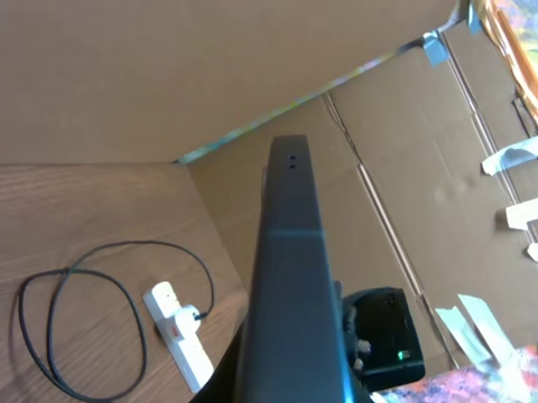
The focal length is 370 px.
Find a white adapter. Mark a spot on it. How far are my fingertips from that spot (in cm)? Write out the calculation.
Where the fingertips would meet: at (287, 330), depth: about 9.5 cm
White adapter: at (174, 317), depth: about 63.3 cm
Forward = object depth - fingertip depth = 63.3 - 9.5 = 53.8 cm
Right of the fingertips: about -20.3 cm
Down from the fingertips: about 16.7 cm
Total distance = sqrt(forward^2 + right^2 + down^2) = sqrt(53.8^2 + (-20.3)^2 + 16.7^2) = 59.9 cm
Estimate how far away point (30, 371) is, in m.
0.422
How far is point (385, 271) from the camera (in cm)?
96.3
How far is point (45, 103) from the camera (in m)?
0.420
